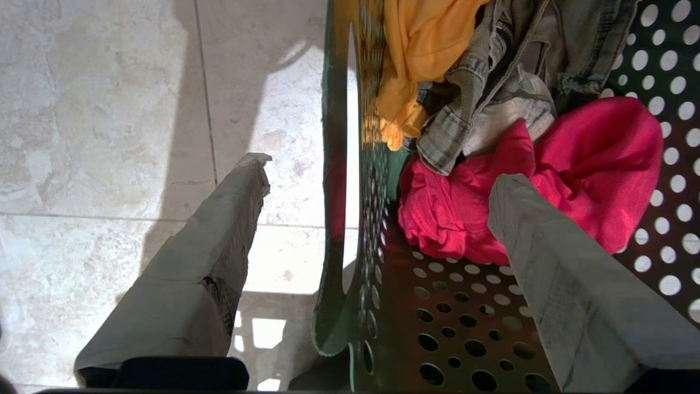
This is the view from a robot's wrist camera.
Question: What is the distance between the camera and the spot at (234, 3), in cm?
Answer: 42.4 cm

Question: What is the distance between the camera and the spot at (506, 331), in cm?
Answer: 30.9 cm

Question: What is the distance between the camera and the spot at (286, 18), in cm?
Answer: 43.1 cm

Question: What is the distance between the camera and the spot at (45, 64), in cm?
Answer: 43.7 cm

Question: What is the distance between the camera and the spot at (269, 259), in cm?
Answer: 54.5 cm

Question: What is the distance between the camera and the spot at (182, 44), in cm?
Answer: 43.7 cm

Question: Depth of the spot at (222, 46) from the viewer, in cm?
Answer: 44.0 cm

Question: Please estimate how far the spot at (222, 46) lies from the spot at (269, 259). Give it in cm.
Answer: 29.0 cm

